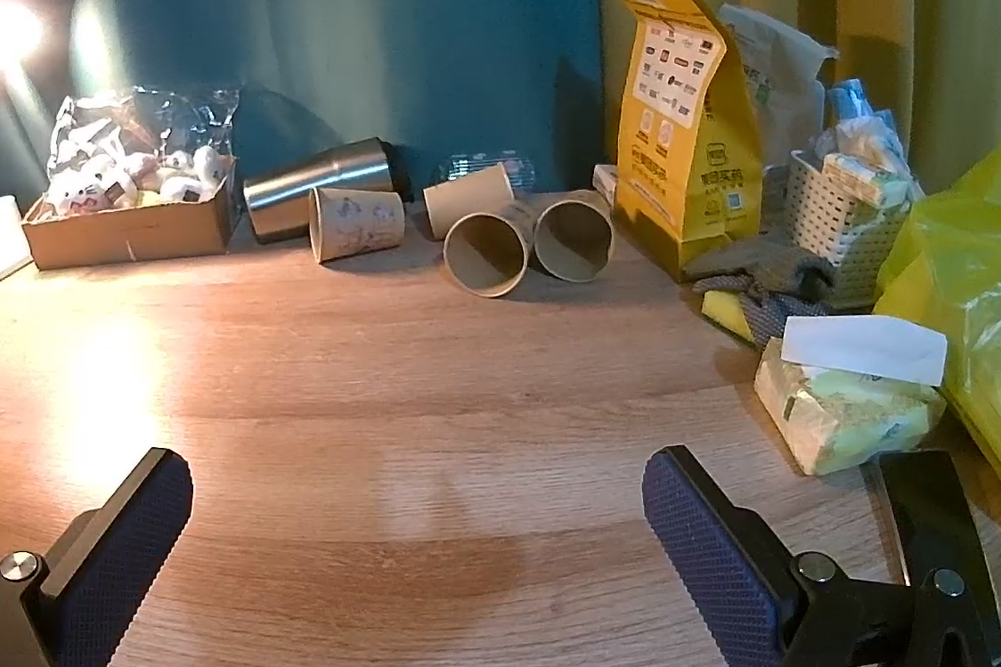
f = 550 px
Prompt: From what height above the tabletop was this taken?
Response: 26.0 centimeters.

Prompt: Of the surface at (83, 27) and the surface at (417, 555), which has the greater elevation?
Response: The surface at (83, 27).

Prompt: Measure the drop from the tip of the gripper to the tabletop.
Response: 15.9 centimeters.

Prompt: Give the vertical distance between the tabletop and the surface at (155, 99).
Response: 15.9 centimeters.

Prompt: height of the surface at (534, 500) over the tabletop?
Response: 0.0 centimeters.

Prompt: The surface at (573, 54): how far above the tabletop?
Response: 16.5 centimeters.

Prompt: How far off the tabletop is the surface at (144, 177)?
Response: 8.6 centimeters.

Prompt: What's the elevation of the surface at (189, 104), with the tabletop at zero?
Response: 14.3 centimeters.

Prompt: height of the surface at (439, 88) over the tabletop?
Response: 13.1 centimeters.

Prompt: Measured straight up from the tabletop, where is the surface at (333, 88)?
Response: 13.5 centimeters.

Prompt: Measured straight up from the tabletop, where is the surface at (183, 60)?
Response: 19.6 centimeters.

